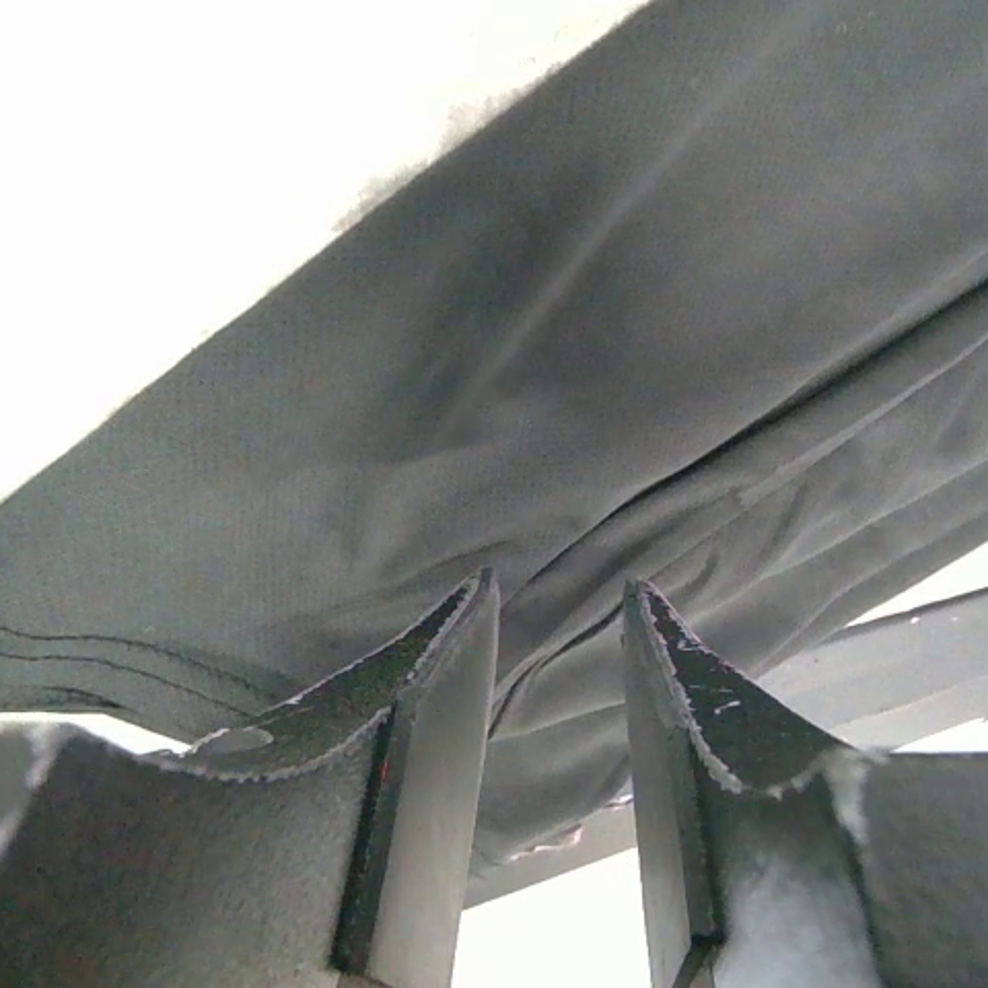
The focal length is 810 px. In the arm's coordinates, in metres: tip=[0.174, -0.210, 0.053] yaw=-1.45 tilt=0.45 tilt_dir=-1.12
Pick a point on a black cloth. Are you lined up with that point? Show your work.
Black cloth: pixel (805, 287)
Spot straight below the gripper: (479, 450)
Error right in the image ≈ 0.077 m
Error up in the image ≈ 0.028 m
Image right, in the arm's axes = (cos(yaw), sin(yaw)) = (cos(-1.45), sin(-1.45)) = (0.121, -0.993)
Image up, in the arm's axes = (-sin(yaw), cos(yaw)) = (0.993, 0.121)
Move = error right · image right + error up · image up = 0.077 · (0.121, -0.993) + 0.028 · (0.993, 0.121) = (0.037, -0.073) m
New position = tip + move = (0.174, -0.210) + (0.037, -0.073) = (0.211, -0.283) m
Distance to move = √(0.037² + (-0.073)²) = 0.082 m
Lined up (within 0.02 m)? 0.082 ≥ 0.02, so no
